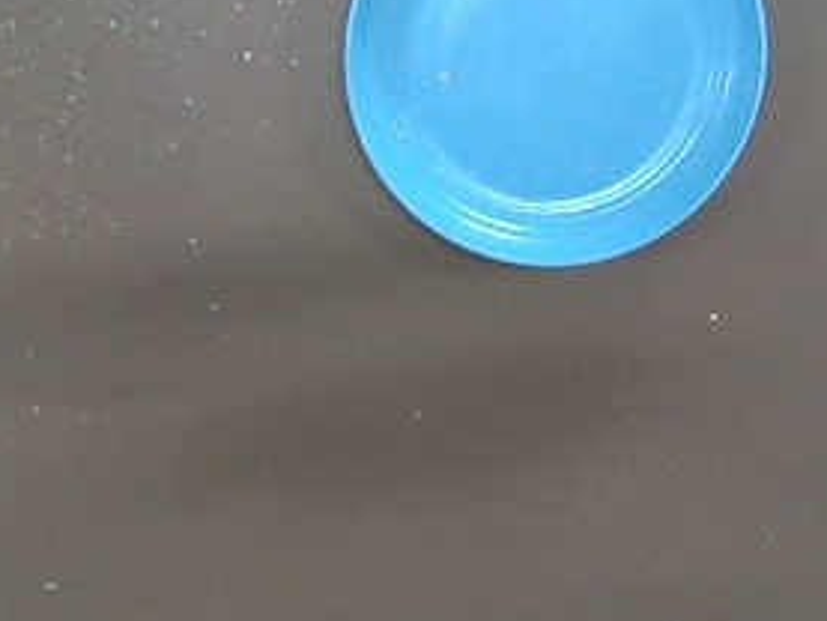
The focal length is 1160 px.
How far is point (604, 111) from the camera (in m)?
0.561
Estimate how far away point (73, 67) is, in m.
0.561
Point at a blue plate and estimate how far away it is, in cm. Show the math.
Position in the image: (559, 34)
Opposite edges: (347, 53), (765, 53)
Span in the image = 765 - 347 = 418 px
Real span ~ 19.6 cm
Distance = focal length * real span / span in the image = 1160 * 19.6 / 418 = 54.4 cm
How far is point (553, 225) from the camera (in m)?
0.567
